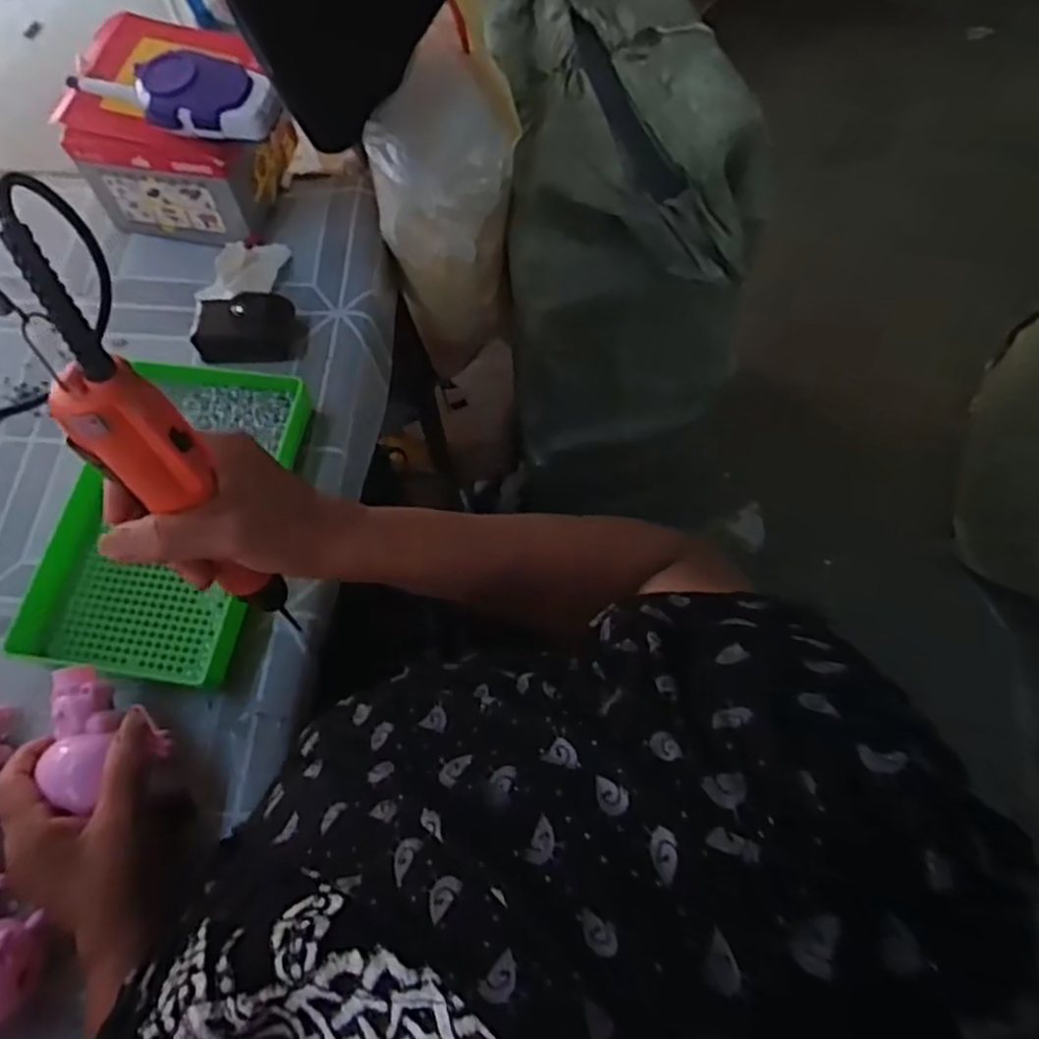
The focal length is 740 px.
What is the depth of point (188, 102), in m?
0.579
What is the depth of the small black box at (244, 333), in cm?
62.4
